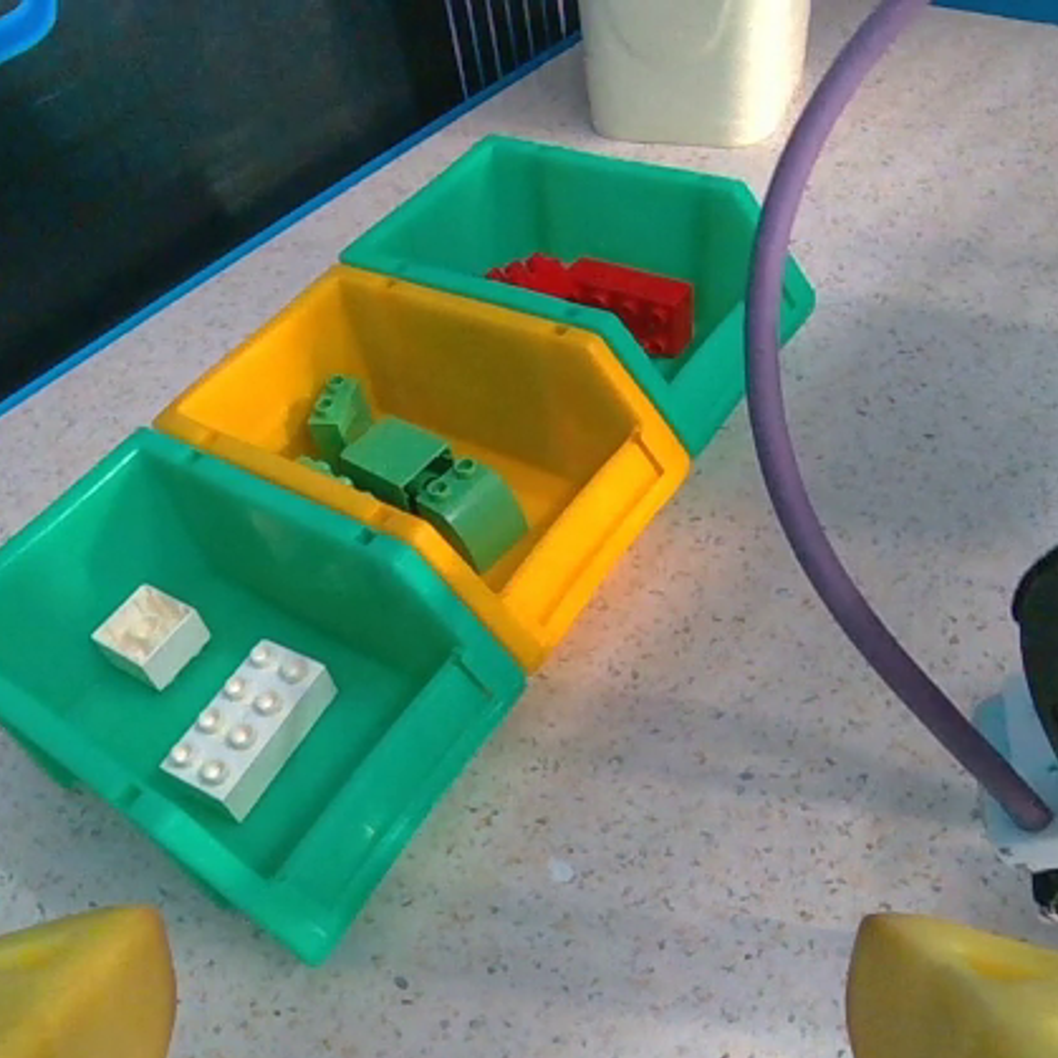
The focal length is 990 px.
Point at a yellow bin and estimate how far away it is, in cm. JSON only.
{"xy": [529, 392], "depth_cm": 41.6}
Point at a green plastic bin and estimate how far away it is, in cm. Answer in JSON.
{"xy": [271, 566], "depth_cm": 39.2}
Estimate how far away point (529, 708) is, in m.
0.38
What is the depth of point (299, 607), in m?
0.40
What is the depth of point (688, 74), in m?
0.58
